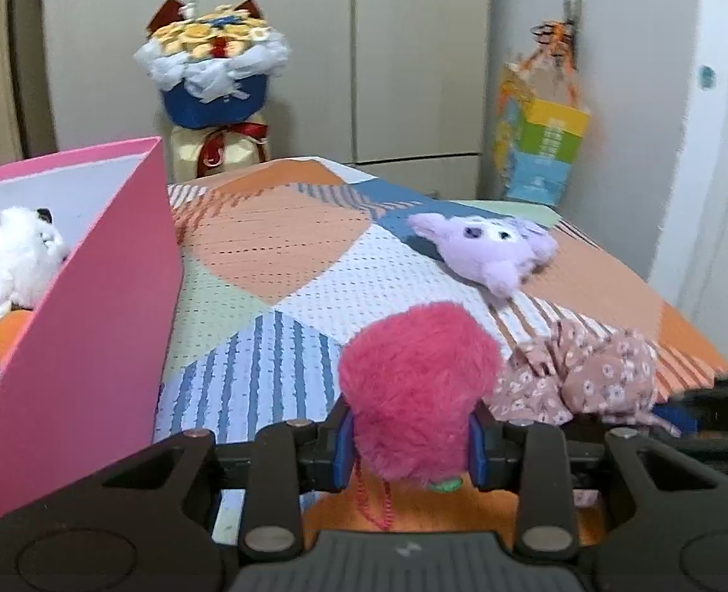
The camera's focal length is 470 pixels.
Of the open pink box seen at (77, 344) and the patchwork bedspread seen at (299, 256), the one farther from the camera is the patchwork bedspread.
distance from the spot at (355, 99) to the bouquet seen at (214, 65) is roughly 0.433 meters
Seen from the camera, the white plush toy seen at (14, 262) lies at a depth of 0.216 meters.
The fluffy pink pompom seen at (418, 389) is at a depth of 0.123 meters.
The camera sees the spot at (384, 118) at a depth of 1.069 meters.
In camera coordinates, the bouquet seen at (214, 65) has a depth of 0.662 meters.
